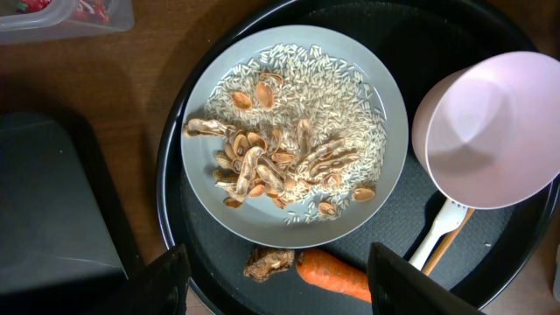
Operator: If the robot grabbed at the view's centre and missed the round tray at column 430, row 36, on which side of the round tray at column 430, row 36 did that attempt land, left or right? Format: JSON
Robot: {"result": "left"}
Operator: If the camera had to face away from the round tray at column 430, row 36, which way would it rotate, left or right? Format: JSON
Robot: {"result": "left"}
